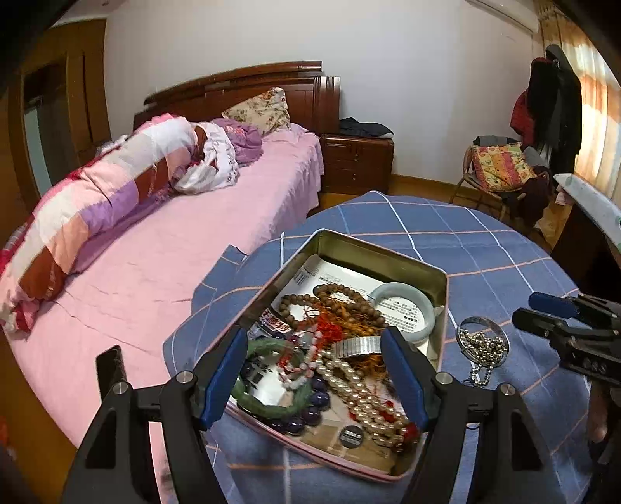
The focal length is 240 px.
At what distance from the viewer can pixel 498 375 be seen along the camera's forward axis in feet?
0.556

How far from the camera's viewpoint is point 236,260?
0.510 metres

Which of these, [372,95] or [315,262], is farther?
[372,95]

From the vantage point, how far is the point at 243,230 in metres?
0.620

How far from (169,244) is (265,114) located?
128.8 cm

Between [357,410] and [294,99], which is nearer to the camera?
[357,410]

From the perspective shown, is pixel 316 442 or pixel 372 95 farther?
pixel 372 95

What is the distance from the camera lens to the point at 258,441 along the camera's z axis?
13.6 cm

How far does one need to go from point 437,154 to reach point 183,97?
93.20 inches

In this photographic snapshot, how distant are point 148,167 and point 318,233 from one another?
75.4 cm

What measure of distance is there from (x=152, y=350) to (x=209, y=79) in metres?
2.142

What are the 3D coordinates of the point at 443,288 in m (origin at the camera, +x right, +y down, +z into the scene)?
(0.131, 0.021, 0.215)

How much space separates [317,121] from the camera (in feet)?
5.090

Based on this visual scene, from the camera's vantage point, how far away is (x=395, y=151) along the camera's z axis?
1.851m

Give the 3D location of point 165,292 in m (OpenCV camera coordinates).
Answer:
(-0.314, 0.054, 0.441)

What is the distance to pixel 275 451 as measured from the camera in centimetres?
13.1

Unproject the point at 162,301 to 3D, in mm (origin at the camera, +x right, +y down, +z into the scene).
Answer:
(-311, 70, 424)

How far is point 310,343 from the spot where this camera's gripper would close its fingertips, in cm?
5.3

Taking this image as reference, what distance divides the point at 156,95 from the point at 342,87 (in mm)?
1754

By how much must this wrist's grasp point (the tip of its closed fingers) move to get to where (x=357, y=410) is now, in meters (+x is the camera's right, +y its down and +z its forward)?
(0.033, 0.069, 0.020)

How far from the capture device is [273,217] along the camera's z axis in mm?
716

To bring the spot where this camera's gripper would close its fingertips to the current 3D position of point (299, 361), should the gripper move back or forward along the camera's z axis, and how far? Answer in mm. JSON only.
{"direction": "forward", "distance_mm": 40}

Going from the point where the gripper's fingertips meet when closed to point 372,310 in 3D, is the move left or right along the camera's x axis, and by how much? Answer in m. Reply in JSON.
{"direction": "right", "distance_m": 0.051}

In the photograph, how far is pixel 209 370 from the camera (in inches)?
2.91

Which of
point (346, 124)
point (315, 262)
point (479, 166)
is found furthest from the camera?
point (346, 124)

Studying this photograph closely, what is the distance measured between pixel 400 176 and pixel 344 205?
1923 mm

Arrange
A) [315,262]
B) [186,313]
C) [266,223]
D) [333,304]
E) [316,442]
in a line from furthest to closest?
1. [266,223]
2. [186,313]
3. [315,262]
4. [333,304]
5. [316,442]
